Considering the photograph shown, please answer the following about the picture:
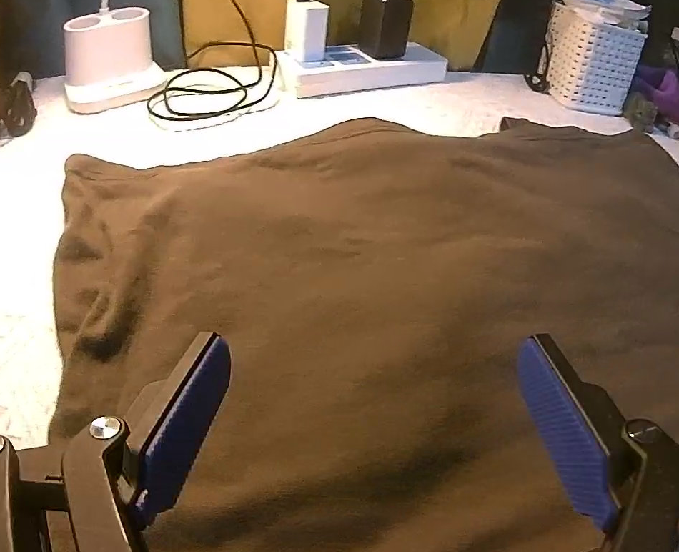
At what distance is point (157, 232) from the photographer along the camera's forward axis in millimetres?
222

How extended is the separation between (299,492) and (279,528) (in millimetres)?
16

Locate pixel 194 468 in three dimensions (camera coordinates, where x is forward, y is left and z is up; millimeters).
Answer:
(151, 56, -74)

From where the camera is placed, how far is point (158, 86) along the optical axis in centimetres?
36.9

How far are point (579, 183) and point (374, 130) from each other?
166mm

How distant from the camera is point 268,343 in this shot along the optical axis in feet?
0.62

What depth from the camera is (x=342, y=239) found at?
23.4 cm

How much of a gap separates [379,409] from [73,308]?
0.510 feet

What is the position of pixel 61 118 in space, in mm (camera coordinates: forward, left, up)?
(328, 261, 134)

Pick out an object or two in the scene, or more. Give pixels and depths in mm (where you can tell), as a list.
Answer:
- power strip [368,70]: 403 mm
- cloth-covered table [0,324]
- coiled cable [207,99]

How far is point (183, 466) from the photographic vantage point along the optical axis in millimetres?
84

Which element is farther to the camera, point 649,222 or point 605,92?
point 605,92

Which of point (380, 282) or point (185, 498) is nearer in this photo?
point (185, 498)

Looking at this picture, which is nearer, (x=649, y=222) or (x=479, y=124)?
(x=649, y=222)

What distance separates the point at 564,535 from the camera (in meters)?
0.13

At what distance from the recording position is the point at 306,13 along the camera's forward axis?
356 millimetres

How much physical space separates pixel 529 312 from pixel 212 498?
0.563ft

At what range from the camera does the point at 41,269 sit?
0.21m
